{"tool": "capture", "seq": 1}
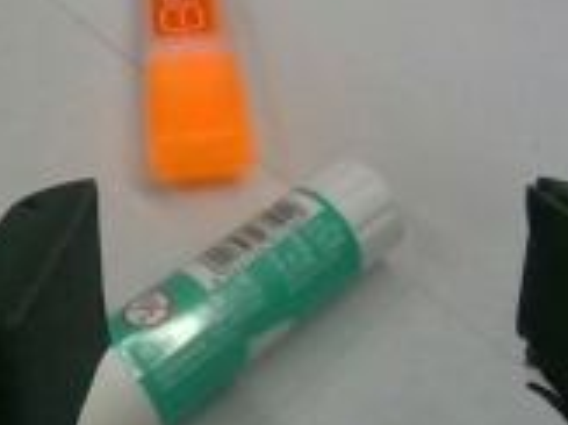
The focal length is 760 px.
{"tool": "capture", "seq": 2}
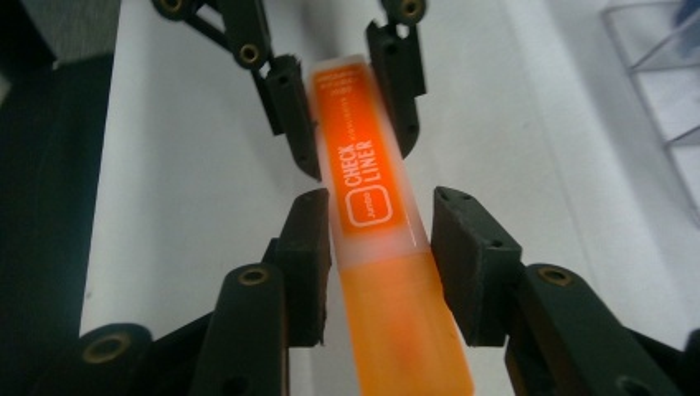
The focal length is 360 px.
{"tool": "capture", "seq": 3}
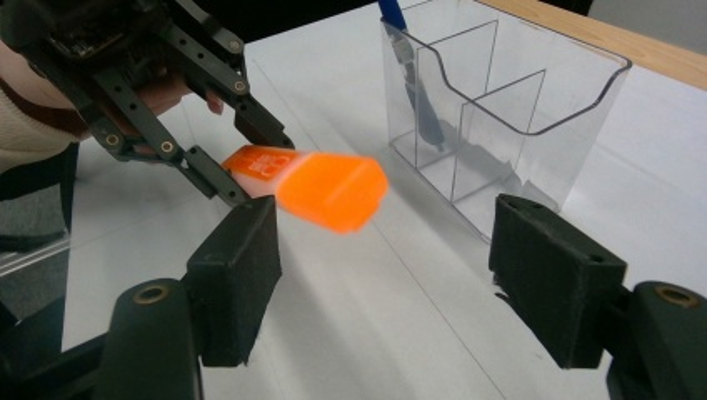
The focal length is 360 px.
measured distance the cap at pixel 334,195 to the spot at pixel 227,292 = 57 millimeters
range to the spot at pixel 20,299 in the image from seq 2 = 138 millimeters
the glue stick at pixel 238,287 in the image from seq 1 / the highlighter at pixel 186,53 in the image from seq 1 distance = 81 millimeters
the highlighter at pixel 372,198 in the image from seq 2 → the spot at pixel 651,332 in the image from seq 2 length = 134 millimeters
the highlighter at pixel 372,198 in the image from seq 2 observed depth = 84 millimeters
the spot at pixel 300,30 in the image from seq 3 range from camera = 473 millimeters
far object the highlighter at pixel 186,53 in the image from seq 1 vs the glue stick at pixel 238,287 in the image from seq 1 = the highlighter
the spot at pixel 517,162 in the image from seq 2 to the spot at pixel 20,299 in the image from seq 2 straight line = 211 millimeters
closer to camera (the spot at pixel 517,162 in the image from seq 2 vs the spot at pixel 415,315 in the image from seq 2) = the spot at pixel 415,315 in the image from seq 2
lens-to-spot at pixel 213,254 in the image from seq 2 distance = 143 millimeters
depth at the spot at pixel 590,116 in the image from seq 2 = 169 millimeters
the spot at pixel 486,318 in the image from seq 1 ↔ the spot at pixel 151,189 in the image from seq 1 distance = 90 millimeters
